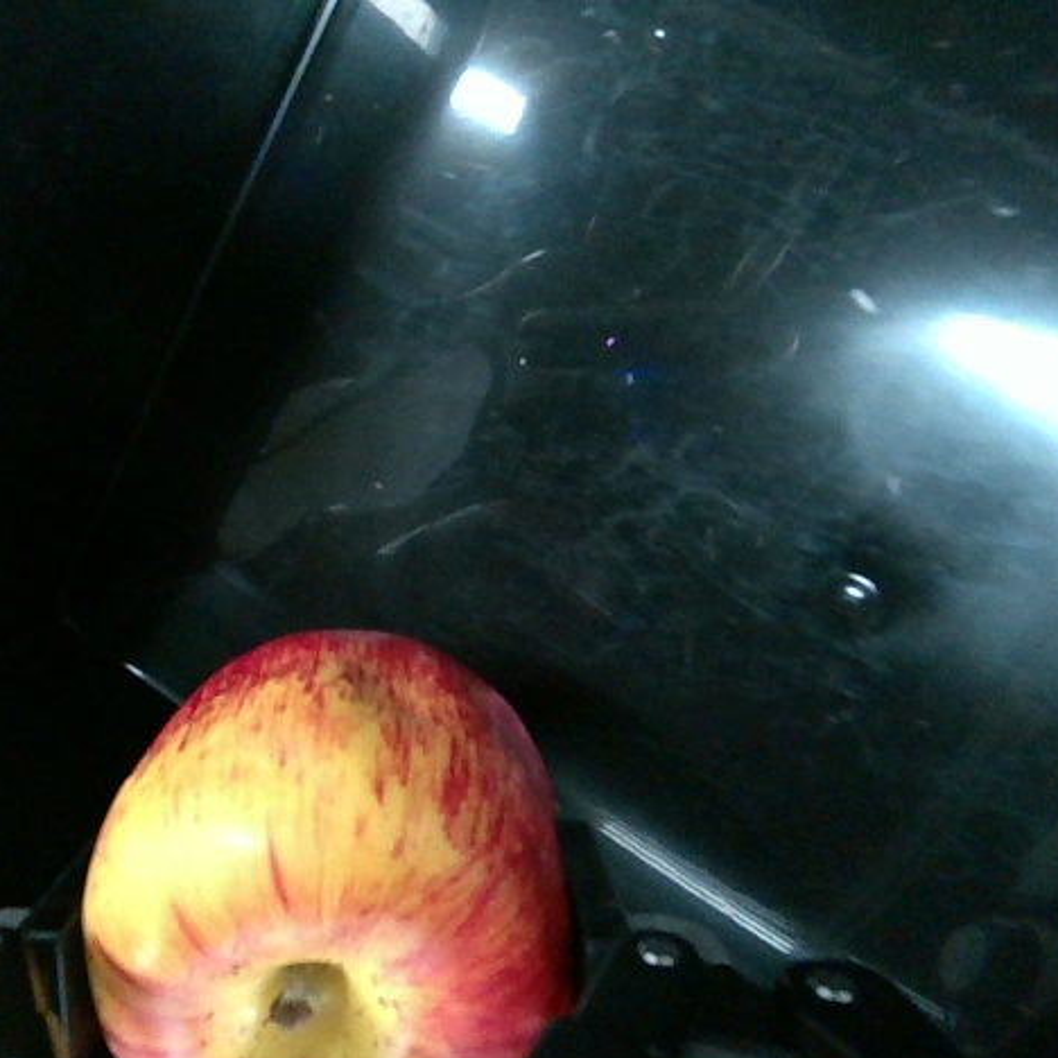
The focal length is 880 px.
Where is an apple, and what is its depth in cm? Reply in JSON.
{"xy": [328, 882], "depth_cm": 10.7}
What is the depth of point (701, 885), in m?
0.192
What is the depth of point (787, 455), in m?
0.167
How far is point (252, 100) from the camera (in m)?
0.171
